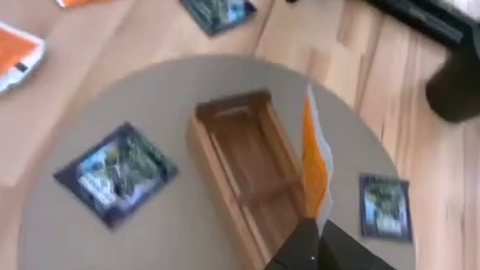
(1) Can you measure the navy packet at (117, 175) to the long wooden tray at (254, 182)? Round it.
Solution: approximately 12 centimetres
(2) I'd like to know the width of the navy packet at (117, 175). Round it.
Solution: approximately 7 centimetres
